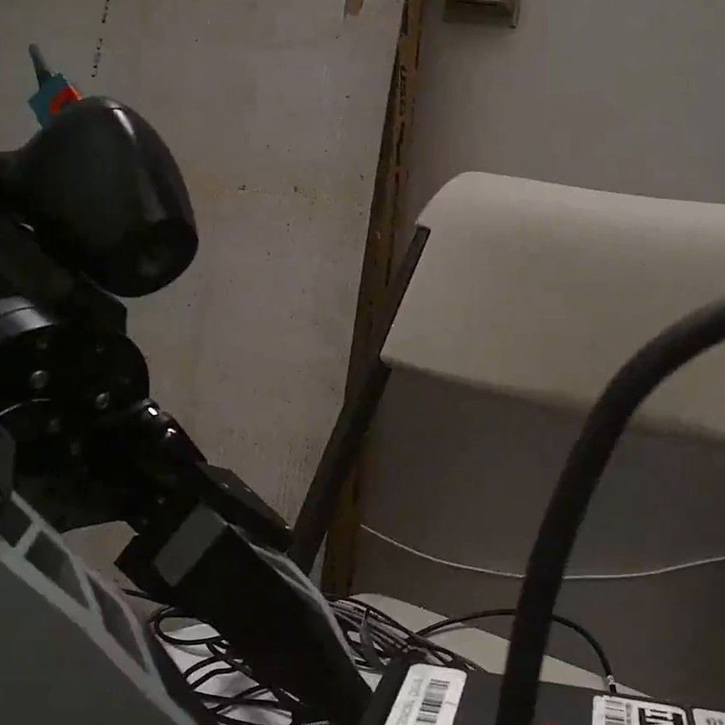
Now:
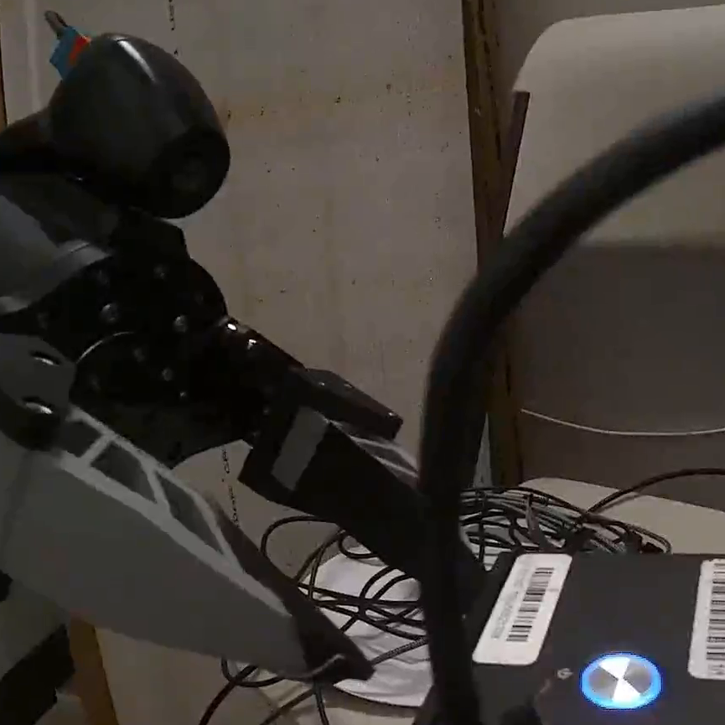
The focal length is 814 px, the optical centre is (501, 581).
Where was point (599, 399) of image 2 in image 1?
[438, 527]
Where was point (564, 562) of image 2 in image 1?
[459, 677]
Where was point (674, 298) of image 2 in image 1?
[523, 447]
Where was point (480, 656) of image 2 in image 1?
out of view
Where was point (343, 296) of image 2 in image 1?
[205, 376]
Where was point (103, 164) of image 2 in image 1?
moved
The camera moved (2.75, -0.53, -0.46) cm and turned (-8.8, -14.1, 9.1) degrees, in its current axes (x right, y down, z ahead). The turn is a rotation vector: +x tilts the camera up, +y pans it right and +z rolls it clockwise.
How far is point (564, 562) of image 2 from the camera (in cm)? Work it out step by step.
Same point in image 1: (459, 677)
Lens distortion: small
Without the rotation = (459, 677) rotated by (8.8, 14.1, -9.1) degrees = (667, 541)
Shift in x = 667 − 564 = 103 px
Pixels from centre = 667 − 501 = 166 px
Depth = (focal length × move right − pixels from centre × move ahead) ÷ shift = (814 × 2.75 − 166 × (-0.46)) ÷ 103 = (2238.5 − (-76.36)) ÷ 103 = 2314.86 ÷ 103 = 22.5 cm
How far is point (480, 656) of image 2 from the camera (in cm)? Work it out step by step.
Same point in image 1: out of view, so can't triangulate
Estimated depth ≈ 19.4 cm
